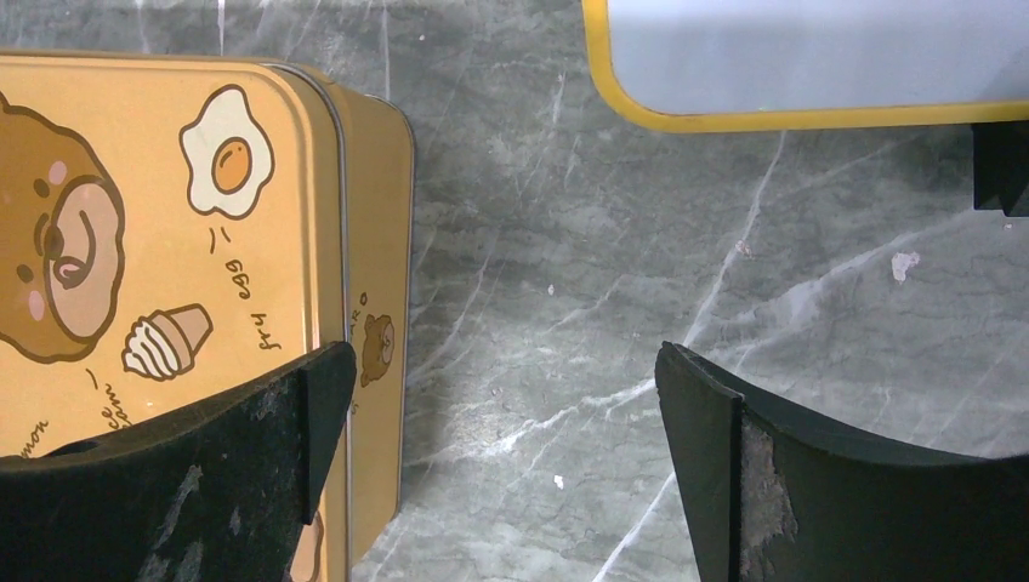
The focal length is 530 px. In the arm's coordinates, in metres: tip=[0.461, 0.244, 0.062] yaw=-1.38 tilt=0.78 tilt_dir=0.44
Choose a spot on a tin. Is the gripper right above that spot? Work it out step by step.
Tin: pixel (209, 175)
Where the gripper would land: (541, 323)
Error right in the image ≈ -0.076 m
Error up in the image ≈ 0.049 m
Image right, in the arm's axes = (cos(yaw), sin(yaw)) = (cos(-1.38), sin(-1.38)) = (0.190, -0.982)
Image up, in the arm's axes = (-sin(yaw), cos(yaw)) = (0.982, 0.190)
Move = error right * image right + error up * image up = -0.076 * (0.190, -0.982) + 0.049 * (0.982, 0.190) = (0.034, 0.084) m
Goal = tip + move = (0.461, 0.244) + (0.034, 0.084) = (0.495, 0.328) m
Distance to move = sqrt(0.034^2 + 0.084^2) = 0.091 m
Lined up (within 0.02 m)? 0.091 >= 0.02, so no
